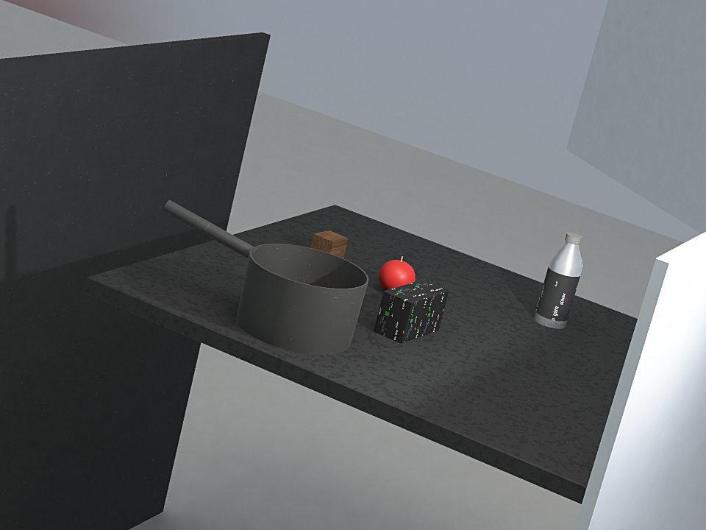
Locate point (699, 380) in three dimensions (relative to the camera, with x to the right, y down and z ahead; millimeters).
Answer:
(576, 192, 2977)

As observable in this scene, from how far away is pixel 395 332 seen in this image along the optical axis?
3028mm

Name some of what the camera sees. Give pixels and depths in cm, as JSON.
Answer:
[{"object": "box", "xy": [410, 311], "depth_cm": 301.1}, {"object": "block", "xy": [329, 243], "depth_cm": 334.2}]

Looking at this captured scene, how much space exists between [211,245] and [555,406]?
0.747 meters

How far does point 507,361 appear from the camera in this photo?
3.072m

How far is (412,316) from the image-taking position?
3.026m

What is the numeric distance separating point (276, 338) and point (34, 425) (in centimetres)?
79.9

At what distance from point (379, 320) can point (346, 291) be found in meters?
0.196

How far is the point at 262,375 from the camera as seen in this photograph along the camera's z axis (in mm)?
5047

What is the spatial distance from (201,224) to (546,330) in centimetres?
70.6

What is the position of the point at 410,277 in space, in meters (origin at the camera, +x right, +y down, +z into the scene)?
(0.104, 0.022, 3.245)

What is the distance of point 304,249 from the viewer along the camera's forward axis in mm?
3021

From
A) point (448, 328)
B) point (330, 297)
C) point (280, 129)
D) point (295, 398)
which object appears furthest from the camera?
point (280, 129)

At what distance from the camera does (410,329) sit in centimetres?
303.7

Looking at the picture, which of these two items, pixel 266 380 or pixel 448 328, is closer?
pixel 448 328

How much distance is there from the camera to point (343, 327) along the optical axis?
113.83 inches

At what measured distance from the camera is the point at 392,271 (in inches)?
127.46

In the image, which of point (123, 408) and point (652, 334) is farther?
point (123, 408)
